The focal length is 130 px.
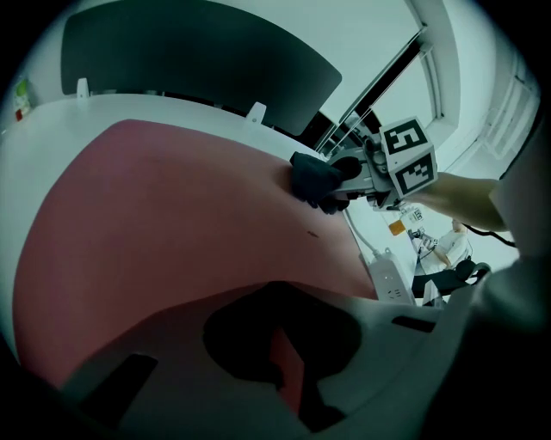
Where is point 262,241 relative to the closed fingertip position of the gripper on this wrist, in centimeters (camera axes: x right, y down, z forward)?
(-2.1, -3.2, 1.8)

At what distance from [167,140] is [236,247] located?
168 mm

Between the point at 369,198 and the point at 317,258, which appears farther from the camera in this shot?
the point at 369,198

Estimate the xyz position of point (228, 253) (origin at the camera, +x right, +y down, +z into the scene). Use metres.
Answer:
(-0.041, 0.031, 0.111)

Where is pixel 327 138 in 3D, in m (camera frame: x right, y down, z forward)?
(0.275, -0.424, 0.589)

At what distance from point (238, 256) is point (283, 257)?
0.045 meters

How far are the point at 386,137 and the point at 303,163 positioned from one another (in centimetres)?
12.9

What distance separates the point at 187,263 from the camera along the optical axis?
0.095m

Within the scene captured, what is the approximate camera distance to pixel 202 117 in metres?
0.207

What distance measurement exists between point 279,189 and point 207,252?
0.402 ft

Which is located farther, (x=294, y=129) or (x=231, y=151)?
(x=294, y=129)

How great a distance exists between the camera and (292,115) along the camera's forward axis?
31.9cm

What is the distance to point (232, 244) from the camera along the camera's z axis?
11.6 centimetres

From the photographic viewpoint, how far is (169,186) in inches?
4.45

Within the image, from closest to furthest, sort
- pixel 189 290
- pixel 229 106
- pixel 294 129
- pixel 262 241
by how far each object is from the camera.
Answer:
pixel 189 290 < pixel 262 241 < pixel 229 106 < pixel 294 129

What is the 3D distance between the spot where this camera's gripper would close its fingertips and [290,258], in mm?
27

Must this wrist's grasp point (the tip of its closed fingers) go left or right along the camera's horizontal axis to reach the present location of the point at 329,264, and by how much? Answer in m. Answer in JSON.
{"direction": "right", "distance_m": 0.059}

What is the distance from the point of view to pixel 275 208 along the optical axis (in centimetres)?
15.4

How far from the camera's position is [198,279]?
0.093 m

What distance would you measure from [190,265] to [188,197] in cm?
6.7

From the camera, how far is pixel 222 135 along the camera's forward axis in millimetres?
199

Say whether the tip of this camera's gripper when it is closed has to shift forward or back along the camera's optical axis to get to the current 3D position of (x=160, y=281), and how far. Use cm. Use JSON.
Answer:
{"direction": "back", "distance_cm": 3.3}

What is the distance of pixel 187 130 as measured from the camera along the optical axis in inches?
6.15

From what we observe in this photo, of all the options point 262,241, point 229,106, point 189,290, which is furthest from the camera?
point 229,106

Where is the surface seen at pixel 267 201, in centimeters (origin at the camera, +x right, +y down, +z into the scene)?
(-0.9, -2.2, 15.4)

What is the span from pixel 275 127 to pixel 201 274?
16.60 inches

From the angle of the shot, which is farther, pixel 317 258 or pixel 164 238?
pixel 317 258
